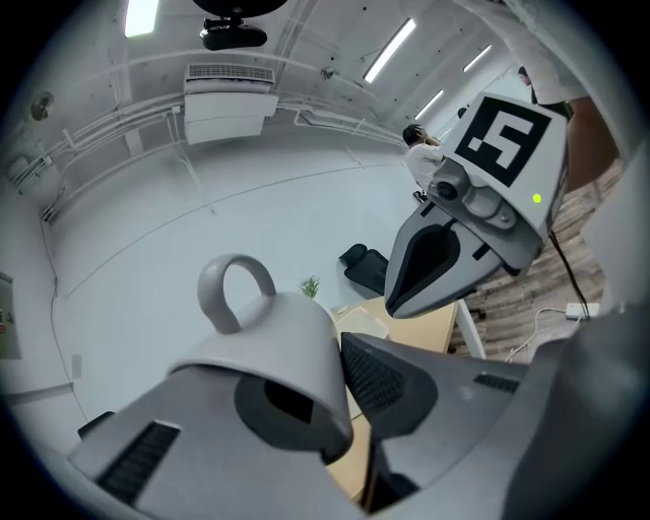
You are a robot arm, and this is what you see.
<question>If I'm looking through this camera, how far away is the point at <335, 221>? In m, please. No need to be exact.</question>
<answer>1.8</answer>
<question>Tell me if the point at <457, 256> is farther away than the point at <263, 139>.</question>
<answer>No</answer>
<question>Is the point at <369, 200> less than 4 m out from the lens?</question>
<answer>Yes</answer>
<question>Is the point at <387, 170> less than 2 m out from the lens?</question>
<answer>No</answer>
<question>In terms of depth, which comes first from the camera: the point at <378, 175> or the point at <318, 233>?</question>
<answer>point at <318, 233></answer>
